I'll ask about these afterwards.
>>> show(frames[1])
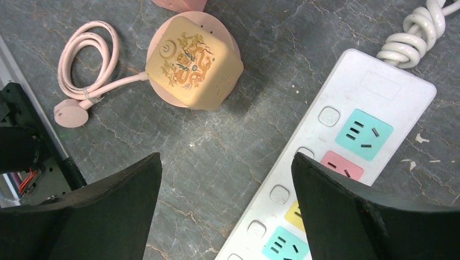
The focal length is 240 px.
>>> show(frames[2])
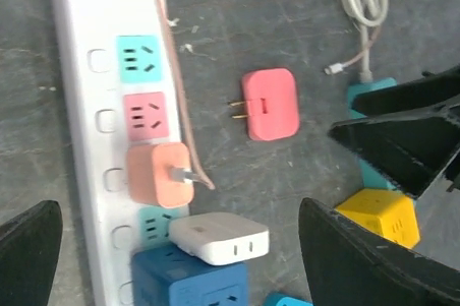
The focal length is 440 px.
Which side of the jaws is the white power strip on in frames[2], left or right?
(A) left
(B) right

A

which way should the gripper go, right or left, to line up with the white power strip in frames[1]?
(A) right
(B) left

A

